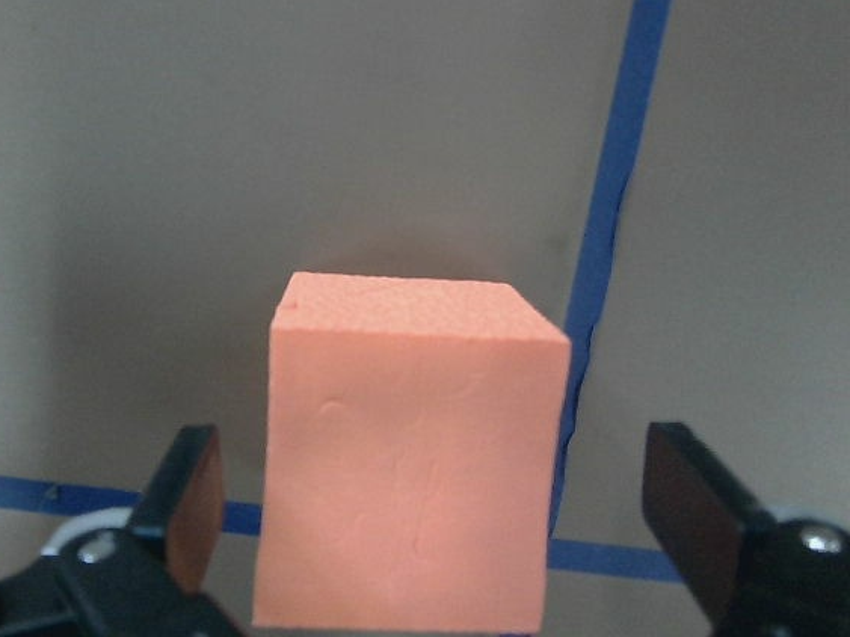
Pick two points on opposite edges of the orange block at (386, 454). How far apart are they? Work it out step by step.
True size ≈ 5.6 cm
Edge pixels: (268, 447), (551, 465)
Size in pixels = √((551 − 268)² + (465 − 447)²) = 284 px
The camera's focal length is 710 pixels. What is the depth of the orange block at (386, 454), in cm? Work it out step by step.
Depth = focal length × true size ÷ size in pixels = 710 × 5.6 ÷ 284 = 14.0 cm
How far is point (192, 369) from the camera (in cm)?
19.8
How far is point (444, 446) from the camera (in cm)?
13.8
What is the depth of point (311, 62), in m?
0.185
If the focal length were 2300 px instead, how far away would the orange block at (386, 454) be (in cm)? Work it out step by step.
Depth = focal length × true size ÷ size in pixels = 2300 × 5.6 ÷ 284 = 45.4 cm
